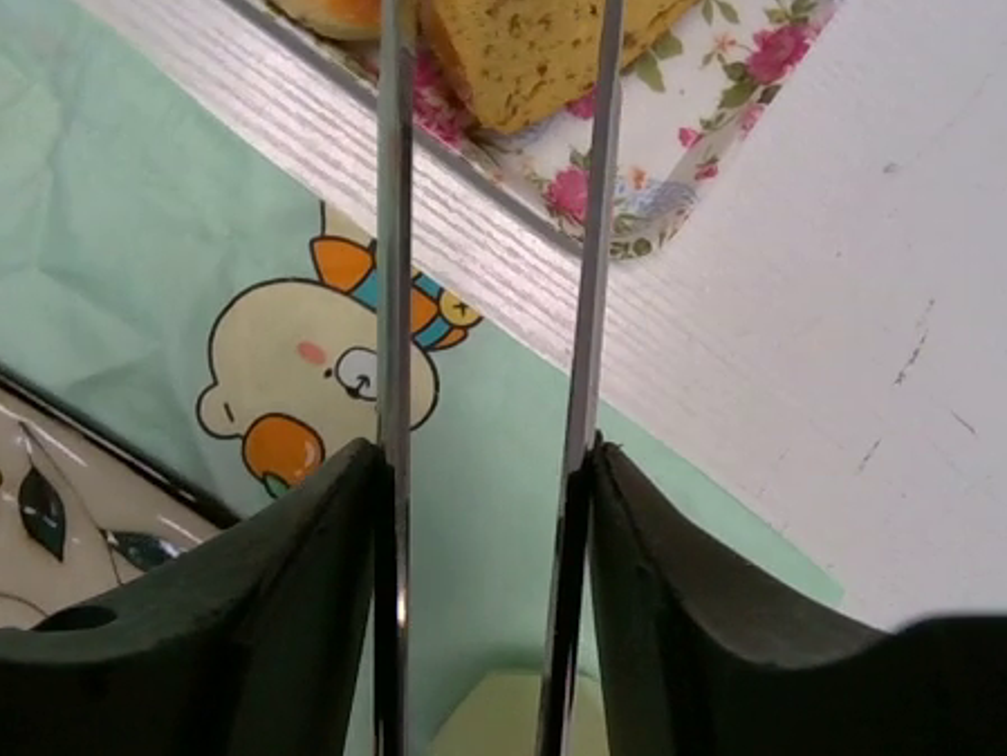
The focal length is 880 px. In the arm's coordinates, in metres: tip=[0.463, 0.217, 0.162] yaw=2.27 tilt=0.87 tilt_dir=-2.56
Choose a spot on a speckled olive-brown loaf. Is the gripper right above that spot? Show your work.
Speckled olive-brown loaf: at (512, 7)
Going straight down, the gripper lands at: (438, 403)
Offset right in the picture ≈ 0.016 m
Offset up in the picture ≈ 0.112 m
Picture right, in the arm's axes = (cos(yaw), sin(yaw)) = (cos(2.27), sin(2.27)) = (-0.644, 0.765)
Picture up, in the arm's axes = (-sin(yaw), cos(yaw)) = (-0.765, -0.644)
Move = offset right × picture right + offset up × picture up = 0.016 × (-0.644, 0.765) + 0.112 × (-0.765, -0.644) = (-0.096, -0.060) m
New position = tip + move = (0.463, 0.217) + (-0.096, -0.060) = (0.367, 0.157) m
Distance to move = √((-0.096)² + (-0.060)²) = 0.113 m
Lined up (within 0.02 m)? 0.113 ≥ 0.02, so no
